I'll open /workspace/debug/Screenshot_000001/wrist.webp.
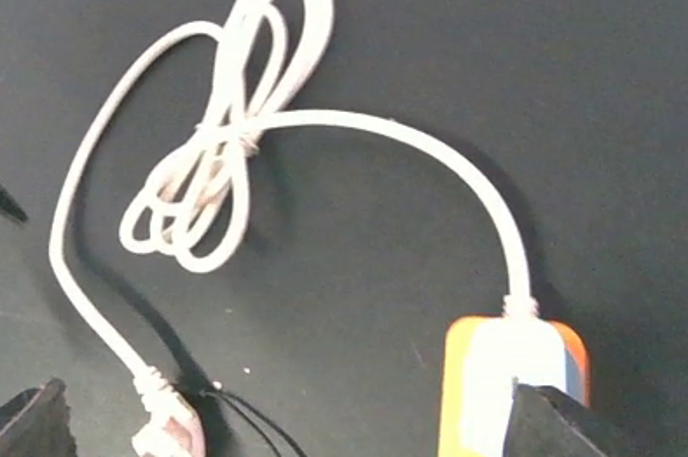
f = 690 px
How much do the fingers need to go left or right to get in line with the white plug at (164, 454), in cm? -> Roughly 5.4cm left.
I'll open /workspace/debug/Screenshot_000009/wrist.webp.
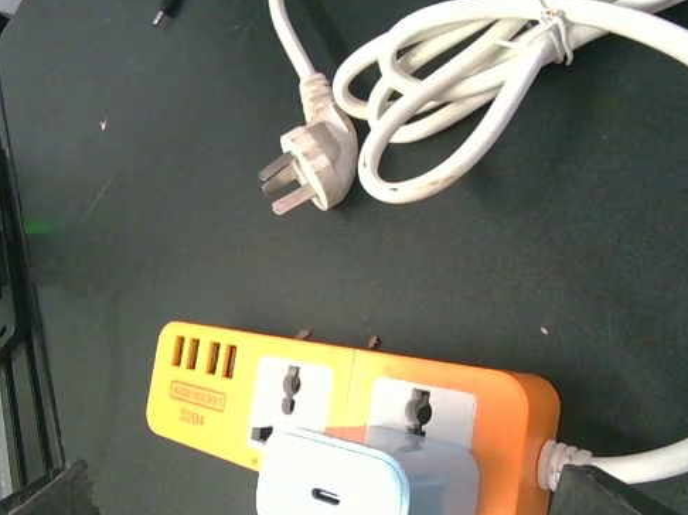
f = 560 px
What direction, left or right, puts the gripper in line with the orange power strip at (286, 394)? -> For the orange power strip at (286, 394), it's left.
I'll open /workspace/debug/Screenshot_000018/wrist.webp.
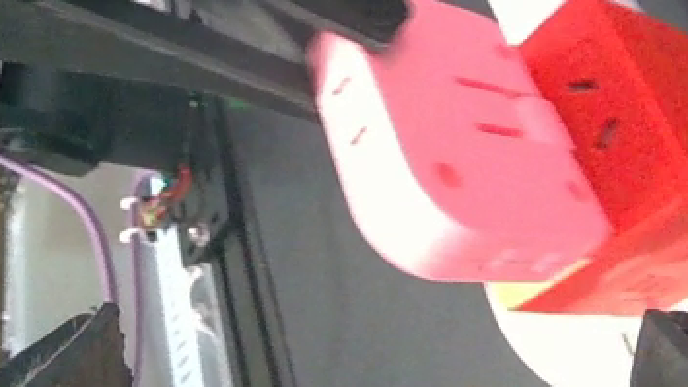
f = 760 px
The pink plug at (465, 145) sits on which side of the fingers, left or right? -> Right, no doubt.
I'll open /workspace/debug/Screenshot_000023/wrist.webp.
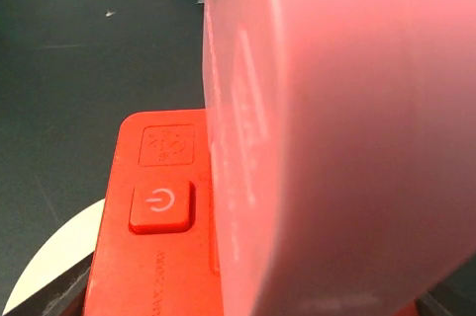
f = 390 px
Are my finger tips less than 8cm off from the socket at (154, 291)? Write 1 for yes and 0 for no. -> 1
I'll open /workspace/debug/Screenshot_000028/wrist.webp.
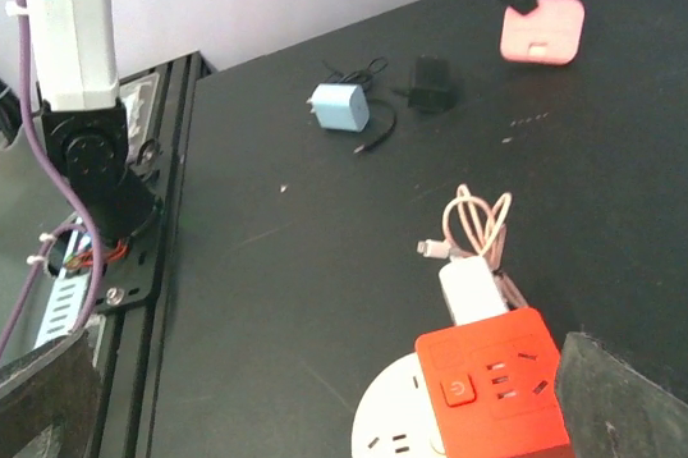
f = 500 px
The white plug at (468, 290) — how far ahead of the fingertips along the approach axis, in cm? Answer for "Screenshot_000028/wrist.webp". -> Approx. 14.1cm.
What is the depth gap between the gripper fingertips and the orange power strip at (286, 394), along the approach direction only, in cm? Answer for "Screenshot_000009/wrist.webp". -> 8.8cm along the approach axis.
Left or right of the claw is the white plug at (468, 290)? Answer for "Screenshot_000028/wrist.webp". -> Confirmed: right.
